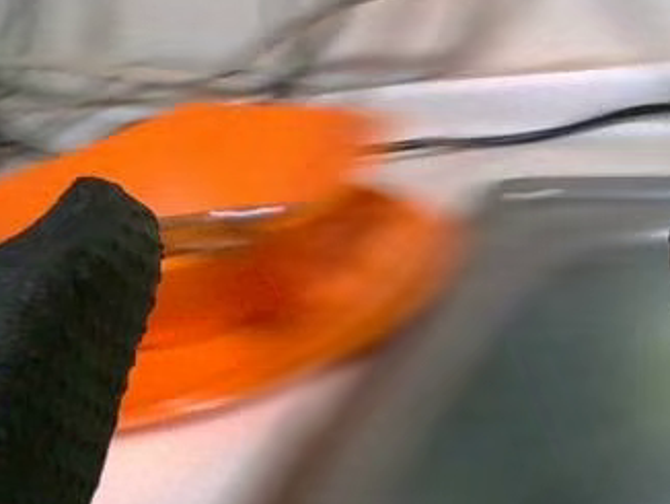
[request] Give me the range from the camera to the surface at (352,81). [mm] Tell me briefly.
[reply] About 517 mm.
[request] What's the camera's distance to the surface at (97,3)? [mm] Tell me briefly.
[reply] Maybe 586 mm.
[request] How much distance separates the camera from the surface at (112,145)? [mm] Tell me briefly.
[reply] Its depth is about 425 mm.
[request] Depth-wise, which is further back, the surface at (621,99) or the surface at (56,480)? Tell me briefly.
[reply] I'd go with the surface at (621,99).
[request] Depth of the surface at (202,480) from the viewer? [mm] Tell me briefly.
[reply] Roughly 271 mm.
